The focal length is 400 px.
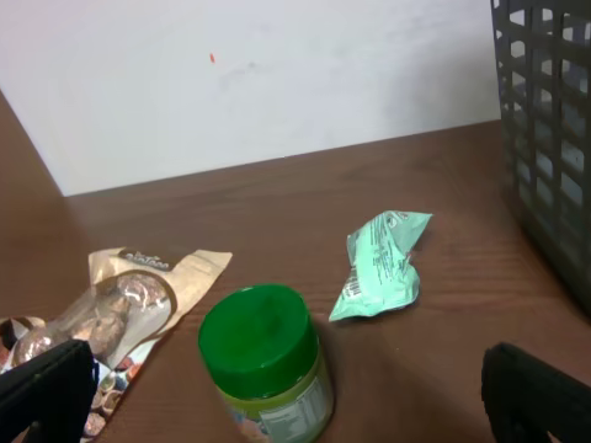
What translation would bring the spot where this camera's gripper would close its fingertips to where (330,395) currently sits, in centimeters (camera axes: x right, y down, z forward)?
(2.5, 7.6, 15.6)

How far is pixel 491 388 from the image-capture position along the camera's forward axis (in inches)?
3.59

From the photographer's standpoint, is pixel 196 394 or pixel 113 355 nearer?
pixel 196 394

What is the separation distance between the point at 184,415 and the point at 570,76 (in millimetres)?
324

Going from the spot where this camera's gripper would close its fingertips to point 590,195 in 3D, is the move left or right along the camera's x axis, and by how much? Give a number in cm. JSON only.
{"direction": "right", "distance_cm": 16.4}

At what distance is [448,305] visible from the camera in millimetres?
314

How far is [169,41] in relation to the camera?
1.830 feet

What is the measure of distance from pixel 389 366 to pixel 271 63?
1.447 feet

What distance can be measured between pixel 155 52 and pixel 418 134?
400 millimetres

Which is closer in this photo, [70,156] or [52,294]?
[52,294]

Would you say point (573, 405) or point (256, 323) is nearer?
point (573, 405)

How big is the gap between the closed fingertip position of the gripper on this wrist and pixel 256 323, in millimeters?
138

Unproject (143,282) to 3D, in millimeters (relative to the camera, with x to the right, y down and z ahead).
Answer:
(-147, 59, 383)

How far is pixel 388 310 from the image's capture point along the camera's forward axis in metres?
0.293

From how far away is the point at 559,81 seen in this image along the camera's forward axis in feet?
0.729

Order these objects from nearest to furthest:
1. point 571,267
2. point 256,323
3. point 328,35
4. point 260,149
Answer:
point 256,323, point 571,267, point 328,35, point 260,149

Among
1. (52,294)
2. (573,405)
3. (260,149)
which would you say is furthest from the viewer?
(260,149)

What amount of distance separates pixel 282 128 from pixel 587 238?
45.0cm

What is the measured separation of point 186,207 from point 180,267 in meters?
0.178

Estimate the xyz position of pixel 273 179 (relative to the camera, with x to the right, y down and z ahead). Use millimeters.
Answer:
(-32, -62, 583)

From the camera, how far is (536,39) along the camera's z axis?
0.241m

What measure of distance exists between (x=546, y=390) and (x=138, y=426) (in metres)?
0.291

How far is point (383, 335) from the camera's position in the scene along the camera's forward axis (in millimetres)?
304

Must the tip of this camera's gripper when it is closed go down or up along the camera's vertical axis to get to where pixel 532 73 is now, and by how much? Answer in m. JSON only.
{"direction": "up", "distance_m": 0.129}

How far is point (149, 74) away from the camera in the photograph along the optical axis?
1.922 feet

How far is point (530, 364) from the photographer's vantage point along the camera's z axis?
0.258ft

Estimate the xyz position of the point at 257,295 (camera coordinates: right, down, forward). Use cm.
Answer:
(-2.4, 4.6, 24.8)
